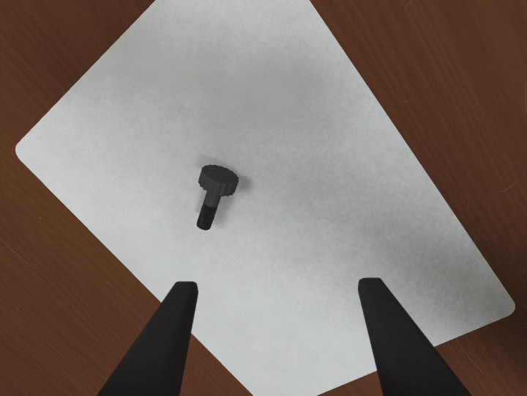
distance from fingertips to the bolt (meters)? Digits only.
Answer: 0.122
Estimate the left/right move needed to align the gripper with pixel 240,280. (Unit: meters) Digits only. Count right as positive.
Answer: -0.023
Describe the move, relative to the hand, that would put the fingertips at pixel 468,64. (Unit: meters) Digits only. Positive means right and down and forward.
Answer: (0.104, -0.039, 0.127)
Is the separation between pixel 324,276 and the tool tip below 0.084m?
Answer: No
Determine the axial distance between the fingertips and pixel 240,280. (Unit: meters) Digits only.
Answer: 0.124
